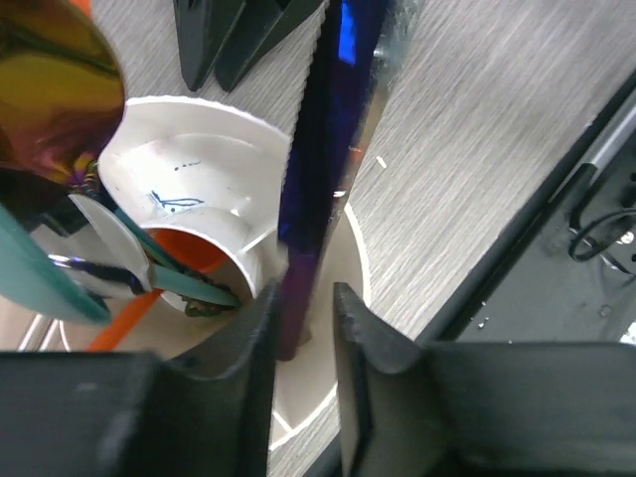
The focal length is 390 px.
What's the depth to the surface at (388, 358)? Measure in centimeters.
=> 7.6 cm
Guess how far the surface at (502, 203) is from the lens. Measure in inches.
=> 10.3 in
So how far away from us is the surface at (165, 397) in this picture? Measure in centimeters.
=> 4.1 cm
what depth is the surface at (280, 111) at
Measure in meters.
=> 0.235 m
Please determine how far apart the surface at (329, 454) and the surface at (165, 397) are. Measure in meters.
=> 0.266 m
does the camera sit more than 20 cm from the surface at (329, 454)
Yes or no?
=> yes
